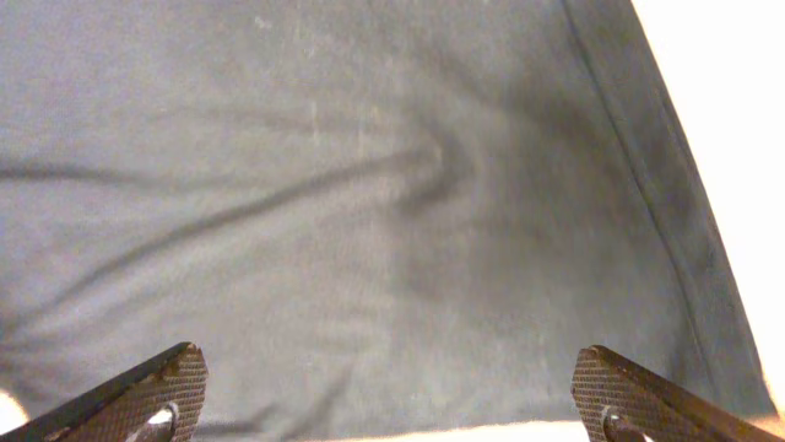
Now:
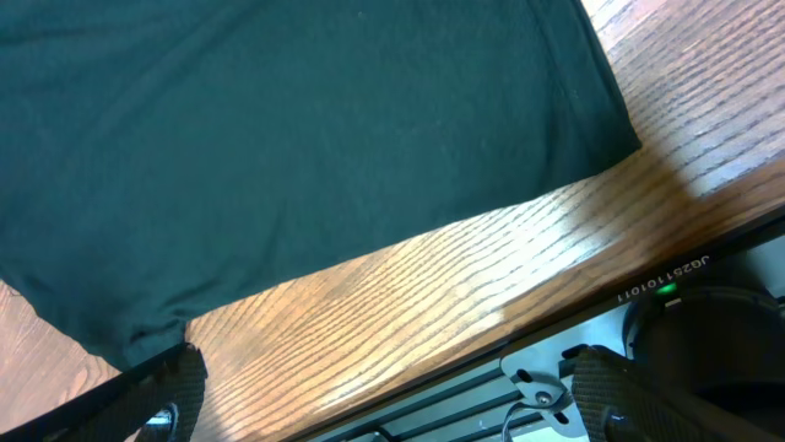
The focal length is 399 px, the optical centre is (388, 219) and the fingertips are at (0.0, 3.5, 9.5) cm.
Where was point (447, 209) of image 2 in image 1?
[534, 409]
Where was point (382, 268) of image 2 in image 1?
out of view
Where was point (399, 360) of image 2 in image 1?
out of view
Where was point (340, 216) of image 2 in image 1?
[411, 397]
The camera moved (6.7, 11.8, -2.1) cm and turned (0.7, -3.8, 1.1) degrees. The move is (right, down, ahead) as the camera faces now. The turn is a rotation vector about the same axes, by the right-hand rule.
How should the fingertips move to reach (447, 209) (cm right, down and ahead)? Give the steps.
In image 1: (534, 409)
Lens distortion: small
With the camera's turn undone = (534, 409) rotated by (-0.7, 3.8, -1.1) degrees = (570, 417)
Parallax in y = 417 - 209 = 208 px
Pixels from centre = 417 - 219 = 198 px
Depth = (focal length · move down - pixels from centre · move ahead) / parallax = (399 · 11.8 - 198 · (-2.1)) / 208 = (4708.2 - (-415.8)) / 208 = 5124 / 208 = 24.6 cm
Right of the camera = (x - centre x) · depth / focal length = (447 - 388) · 24.6 / 399 = 3.6 cm
Down from the camera = (y - centre y) · depth / focal length = (209 - 219) · 24.6 / 399 = -0.6 cm
From the fingertips = (right, down, depth) - fingertips = (3.6, -0.6, 24.6) - (0.0, 3.5, 9.5) = (3.6, -4.1, 15.1) cm
If I closed now, would that point be between the fingertips? no
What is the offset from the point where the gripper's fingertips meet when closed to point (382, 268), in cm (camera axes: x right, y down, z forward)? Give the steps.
In image 1: out of view, so can't triangulate
Depth by eye ≈ 27.8 cm
Right of the camera = (x - centre x) · depth / focal length = (382 - 388) · 27.8 / 399 = -0.4 cm
Down from the camera = (y - centre y) · depth / focal length = (268 - 219) · 27.8 / 399 = 3.4 cm
From the fingertips = (right, down, depth) - fingertips = (-0.4, 3.4, 27.8) - (0.0, 3.5, 9.5) = (-0.4, -0.1, 18.3) cm
If I closed now, would that point be between the fingertips? no
